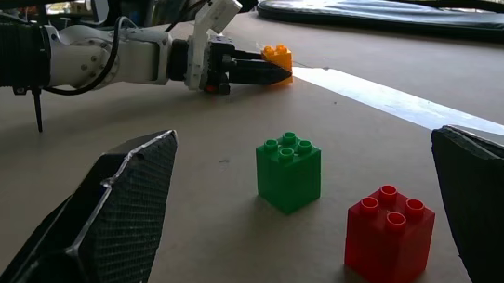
Find the true width of the green cube near (289,160). -> Roughly 41 mm.
Figure out whether the green cube near (289,160) or the red cube near (391,225) is nearer the camera. -> The red cube.
